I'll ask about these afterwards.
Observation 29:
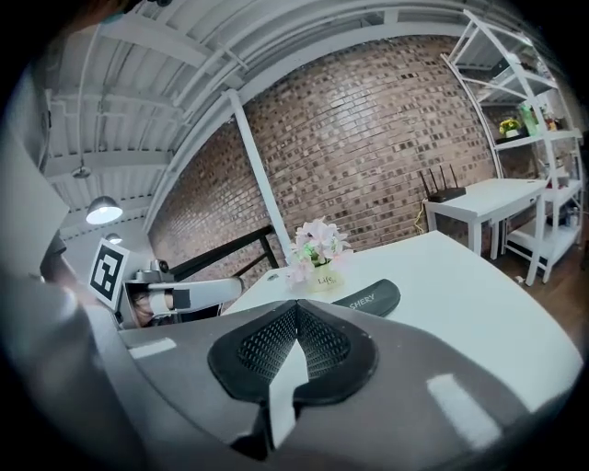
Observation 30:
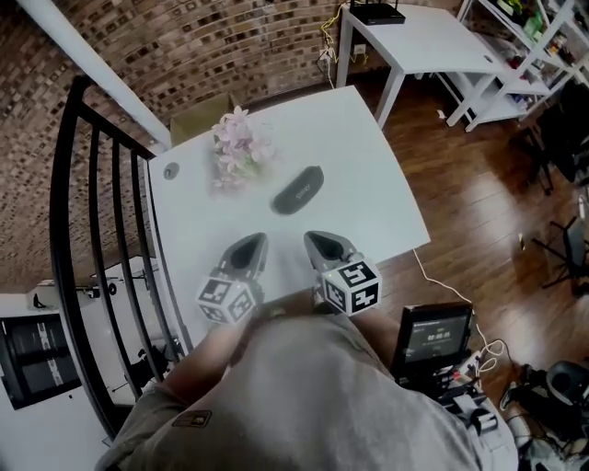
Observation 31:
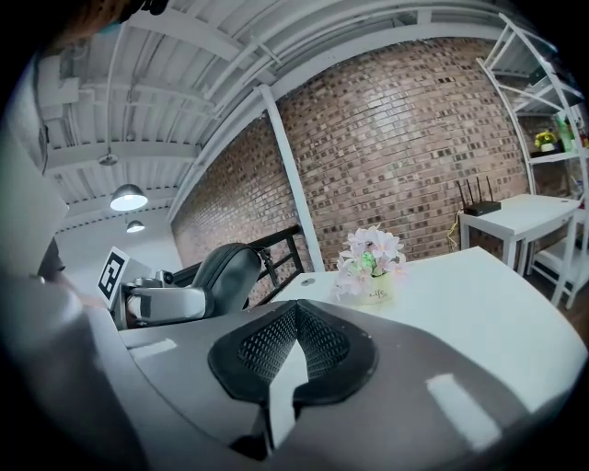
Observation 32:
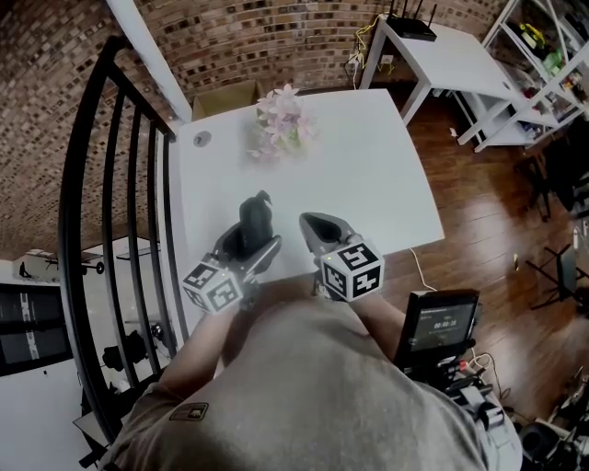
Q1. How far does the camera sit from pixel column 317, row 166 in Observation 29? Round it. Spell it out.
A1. one hundred ten centimetres

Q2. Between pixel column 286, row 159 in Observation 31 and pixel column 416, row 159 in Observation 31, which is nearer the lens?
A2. pixel column 416, row 159 in Observation 31

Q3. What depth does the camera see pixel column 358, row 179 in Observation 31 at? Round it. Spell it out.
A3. one hundred two centimetres

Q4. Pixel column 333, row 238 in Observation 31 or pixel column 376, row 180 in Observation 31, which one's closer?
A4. pixel column 376, row 180 in Observation 31

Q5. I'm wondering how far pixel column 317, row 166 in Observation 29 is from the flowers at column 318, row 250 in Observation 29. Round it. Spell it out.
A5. ninety-nine centimetres

